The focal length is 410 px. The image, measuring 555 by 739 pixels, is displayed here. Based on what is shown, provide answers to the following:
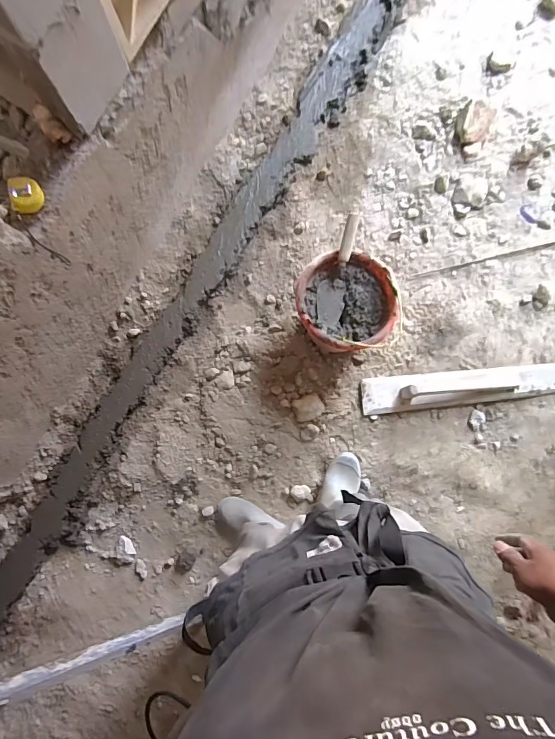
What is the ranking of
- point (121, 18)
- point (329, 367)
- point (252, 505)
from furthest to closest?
point (329, 367)
point (252, 505)
point (121, 18)

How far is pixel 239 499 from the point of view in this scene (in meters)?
1.27

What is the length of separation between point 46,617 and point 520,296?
193.7 centimetres

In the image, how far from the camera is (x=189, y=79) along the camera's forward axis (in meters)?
1.18

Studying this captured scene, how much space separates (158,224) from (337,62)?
76.7 cm

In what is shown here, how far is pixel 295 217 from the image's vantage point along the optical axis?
1.48 m

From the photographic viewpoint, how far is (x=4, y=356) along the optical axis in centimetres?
99.3

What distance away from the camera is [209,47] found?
1.19 meters

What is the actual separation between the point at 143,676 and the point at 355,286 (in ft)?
4.86

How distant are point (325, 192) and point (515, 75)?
646mm

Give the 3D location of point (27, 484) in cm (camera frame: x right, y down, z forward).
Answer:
(-89.7, 42.2, 132.5)

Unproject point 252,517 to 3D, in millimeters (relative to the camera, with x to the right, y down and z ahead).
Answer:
(-84, 486, 1240)

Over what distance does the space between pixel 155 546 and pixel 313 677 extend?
1276 mm

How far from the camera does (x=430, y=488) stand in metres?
1.32

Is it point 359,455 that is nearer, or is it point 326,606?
point 326,606

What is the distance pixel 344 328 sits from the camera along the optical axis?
1.28 meters

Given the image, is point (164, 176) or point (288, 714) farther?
point (164, 176)

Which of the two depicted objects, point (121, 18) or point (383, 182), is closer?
point (121, 18)

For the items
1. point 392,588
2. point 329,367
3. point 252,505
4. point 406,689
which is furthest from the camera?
point 329,367

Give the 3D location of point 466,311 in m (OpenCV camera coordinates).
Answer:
(0.576, -0.147, 1.425)

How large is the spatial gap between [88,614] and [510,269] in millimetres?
1831

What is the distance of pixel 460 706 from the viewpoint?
6.84 inches

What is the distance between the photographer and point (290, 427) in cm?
137.0
